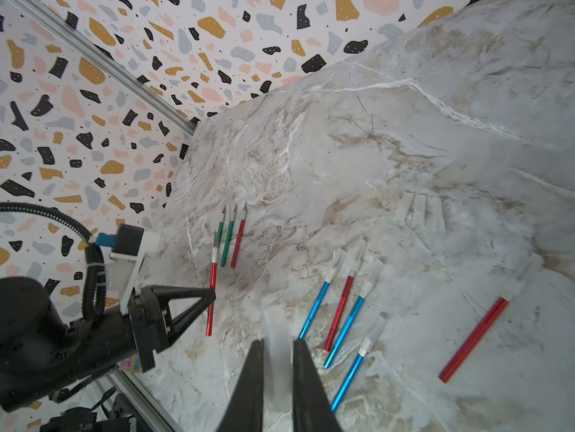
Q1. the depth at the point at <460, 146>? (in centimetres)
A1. Roughly 31.6 cm from the viewpoint.

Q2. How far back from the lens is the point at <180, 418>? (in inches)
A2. 16.4 in from the camera.

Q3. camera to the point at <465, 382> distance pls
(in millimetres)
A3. 235 mm.

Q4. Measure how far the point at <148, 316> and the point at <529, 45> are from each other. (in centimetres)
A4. Approximately 54.4 cm.

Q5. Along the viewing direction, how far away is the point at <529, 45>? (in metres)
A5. I'd say 0.313 m.

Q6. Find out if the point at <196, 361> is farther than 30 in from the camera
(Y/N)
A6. N

